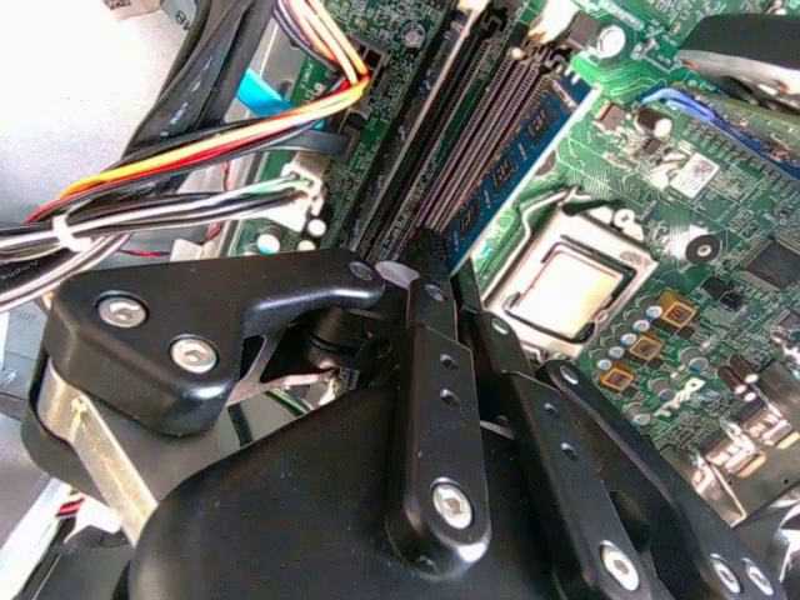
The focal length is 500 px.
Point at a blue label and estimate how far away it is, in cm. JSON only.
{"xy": [533, 144], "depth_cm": 13.8}
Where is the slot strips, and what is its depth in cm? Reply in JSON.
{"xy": [480, 136], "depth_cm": 15.5}
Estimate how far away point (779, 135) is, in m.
0.12
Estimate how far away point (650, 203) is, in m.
0.17
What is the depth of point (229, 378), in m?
0.07
